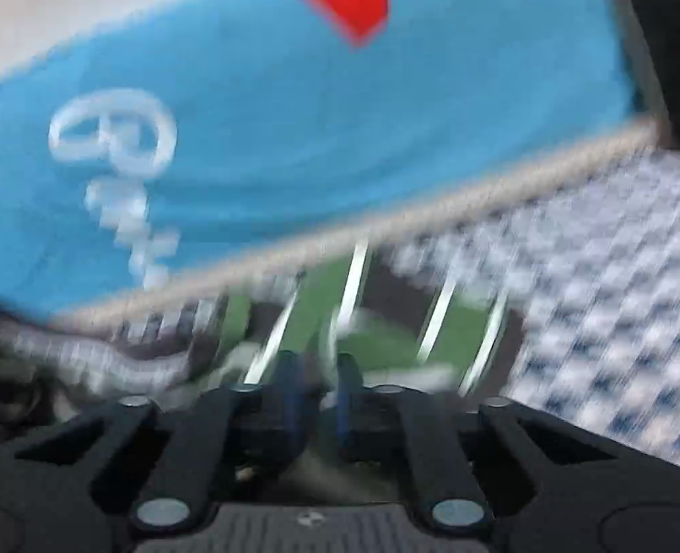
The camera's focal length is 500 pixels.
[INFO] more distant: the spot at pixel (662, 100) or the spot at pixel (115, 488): spot at pixel (662, 100)
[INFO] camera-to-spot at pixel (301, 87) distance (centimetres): 29.1
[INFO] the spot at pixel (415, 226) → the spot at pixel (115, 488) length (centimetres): 25.4
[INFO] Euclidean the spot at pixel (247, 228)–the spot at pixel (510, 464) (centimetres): 26.5
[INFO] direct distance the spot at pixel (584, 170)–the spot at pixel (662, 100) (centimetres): 8.6
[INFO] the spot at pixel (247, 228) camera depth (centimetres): 31.5
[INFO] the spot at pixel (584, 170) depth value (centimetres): 30.0
